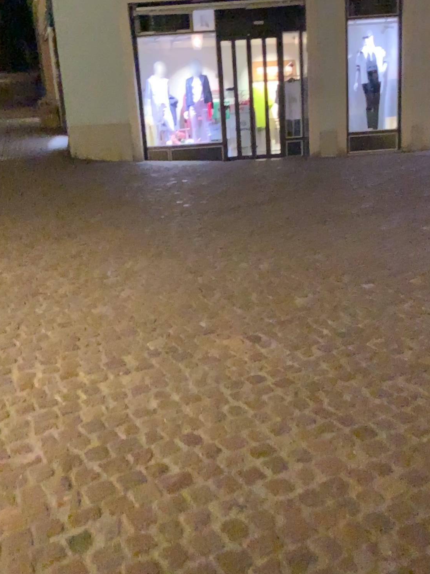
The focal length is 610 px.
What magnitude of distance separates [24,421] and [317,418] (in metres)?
1.23

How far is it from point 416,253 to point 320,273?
0.93 meters

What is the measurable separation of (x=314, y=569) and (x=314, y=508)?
0.89 ft

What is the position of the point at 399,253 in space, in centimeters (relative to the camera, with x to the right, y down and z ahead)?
(144, -27, 478)

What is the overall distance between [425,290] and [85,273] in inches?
92.5

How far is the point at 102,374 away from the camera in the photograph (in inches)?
117

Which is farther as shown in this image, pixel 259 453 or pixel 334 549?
pixel 259 453

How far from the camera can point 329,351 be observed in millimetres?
3167

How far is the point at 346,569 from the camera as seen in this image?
175 centimetres

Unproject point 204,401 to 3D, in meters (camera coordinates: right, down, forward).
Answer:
(-0.05, 0.51, 2.72)

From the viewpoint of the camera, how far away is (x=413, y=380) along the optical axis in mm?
2841

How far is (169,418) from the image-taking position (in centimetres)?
259

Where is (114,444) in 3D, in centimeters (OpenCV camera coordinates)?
(-39, 62, 241)

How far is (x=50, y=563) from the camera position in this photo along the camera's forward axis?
1811mm

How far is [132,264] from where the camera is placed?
4.61 metres

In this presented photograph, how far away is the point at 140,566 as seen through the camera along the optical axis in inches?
70.3

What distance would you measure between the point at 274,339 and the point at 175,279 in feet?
3.91

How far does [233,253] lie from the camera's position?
16.0 feet

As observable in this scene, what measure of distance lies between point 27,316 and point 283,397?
1738 millimetres
